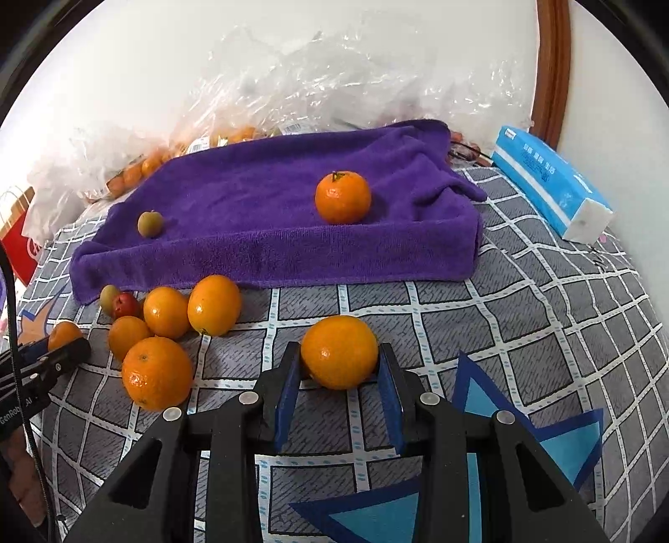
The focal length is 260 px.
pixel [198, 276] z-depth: 6.0 in.
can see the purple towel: Yes.
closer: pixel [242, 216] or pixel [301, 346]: Pixel [301, 346].
